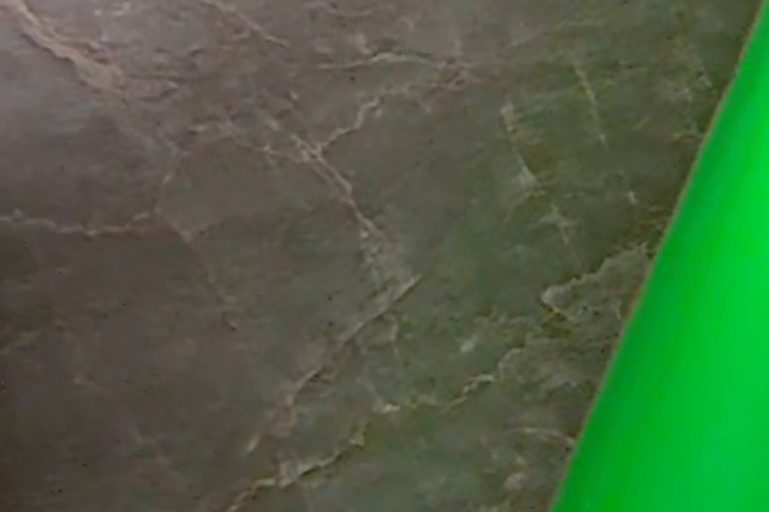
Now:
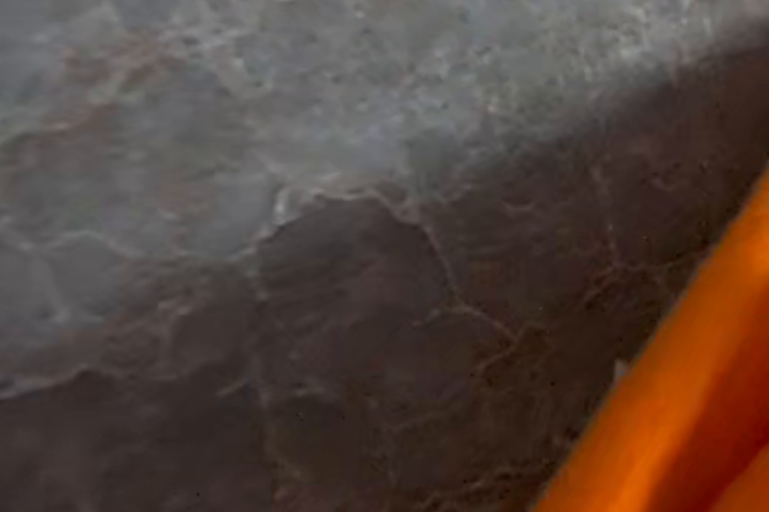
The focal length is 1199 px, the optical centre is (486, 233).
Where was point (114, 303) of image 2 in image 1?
out of view
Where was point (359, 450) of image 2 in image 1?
out of view
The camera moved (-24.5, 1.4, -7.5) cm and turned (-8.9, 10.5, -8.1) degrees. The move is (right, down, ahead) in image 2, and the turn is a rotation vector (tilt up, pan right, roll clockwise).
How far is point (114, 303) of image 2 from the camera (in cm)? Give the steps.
In image 1: out of view, so can't triangulate
Depth ≈ 12.6 cm
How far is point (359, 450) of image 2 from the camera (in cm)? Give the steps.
In image 1: out of view, so can't triangulate
Depth ≈ 13.7 cm
